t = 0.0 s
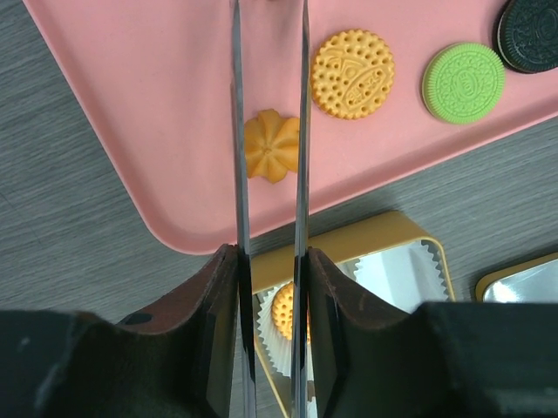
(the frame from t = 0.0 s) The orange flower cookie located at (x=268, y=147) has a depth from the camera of 0.197 m.
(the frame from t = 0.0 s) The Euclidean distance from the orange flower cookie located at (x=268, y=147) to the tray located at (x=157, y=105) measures 0.071 m.
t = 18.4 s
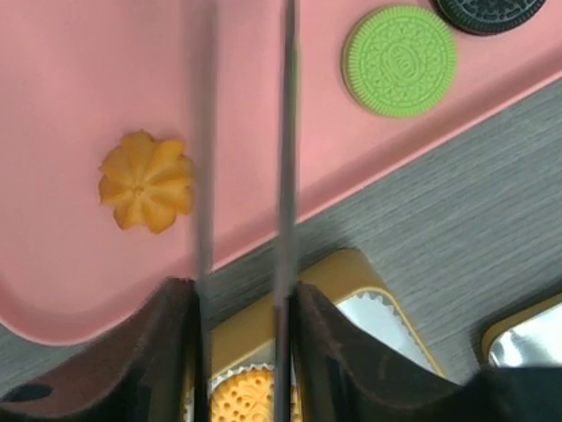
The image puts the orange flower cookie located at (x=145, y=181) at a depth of 0.218 m.
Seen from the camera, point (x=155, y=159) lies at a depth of 0.218 m.
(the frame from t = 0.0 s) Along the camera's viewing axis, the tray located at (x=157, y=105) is 0.202 m out.
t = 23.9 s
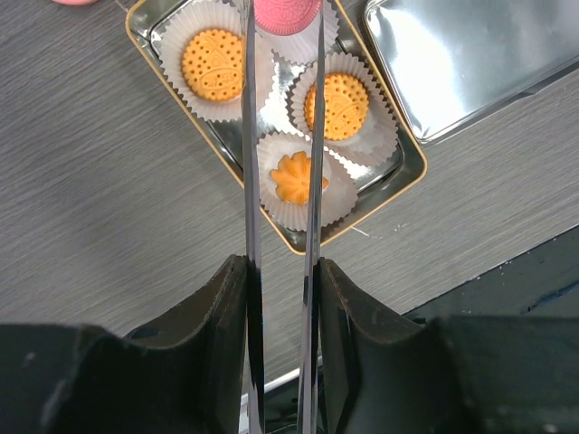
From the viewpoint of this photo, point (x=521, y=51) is 0.274 m away.
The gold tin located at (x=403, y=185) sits 0.260 m from the camera.
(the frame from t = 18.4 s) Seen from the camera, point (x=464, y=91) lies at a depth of 0.229 m.
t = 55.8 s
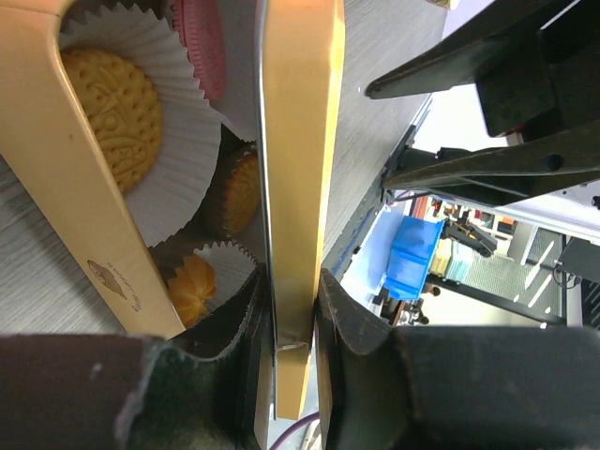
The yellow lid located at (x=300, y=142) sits 0.072 m from the camera.
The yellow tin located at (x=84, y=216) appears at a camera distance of 0.113 m.
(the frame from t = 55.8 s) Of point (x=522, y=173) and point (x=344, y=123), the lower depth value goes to point (x=522, y=173).
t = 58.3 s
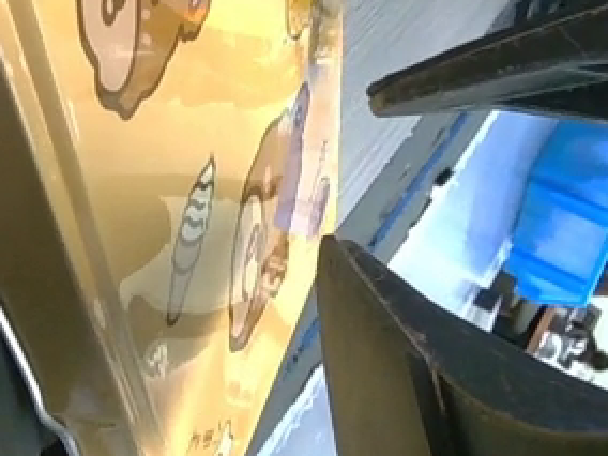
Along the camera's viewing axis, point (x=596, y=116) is 0.190 m out.
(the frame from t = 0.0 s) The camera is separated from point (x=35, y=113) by 0.205 m.
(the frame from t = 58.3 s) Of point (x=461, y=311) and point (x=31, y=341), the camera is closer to point (x=31, y=341).
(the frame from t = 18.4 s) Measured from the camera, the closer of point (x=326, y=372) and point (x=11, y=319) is point (x=326, y=372).
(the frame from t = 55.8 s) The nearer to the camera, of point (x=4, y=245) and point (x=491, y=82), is point (x=4, y=245).
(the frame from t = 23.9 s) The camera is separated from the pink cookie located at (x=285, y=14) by 0.166 m.
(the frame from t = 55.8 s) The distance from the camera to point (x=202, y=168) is 0.165 m.
